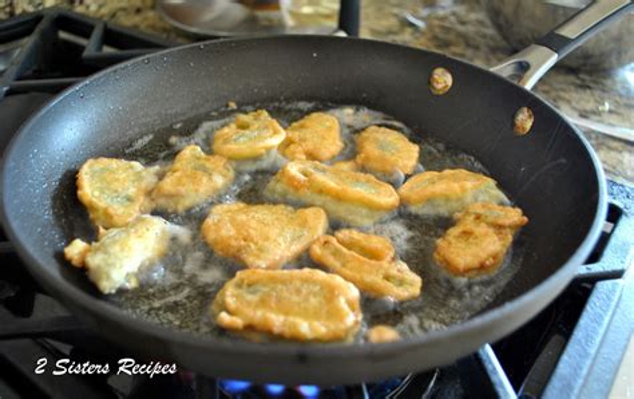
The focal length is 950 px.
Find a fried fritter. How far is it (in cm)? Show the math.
Position in the image: (289, 304)
Endpoints: (214, 300), (360, 309)
Size in the image = sqrt((360 - 214)^2 + (309 - 300)^2) = 146 px
Actual size ≈ 7.3 cm
Distance = focal length * actual size / size in the image = 950 * 7.3 / 146 = 47.5 cm
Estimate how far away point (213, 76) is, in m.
0.658
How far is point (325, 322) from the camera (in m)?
0.467
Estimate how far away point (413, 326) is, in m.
0.492
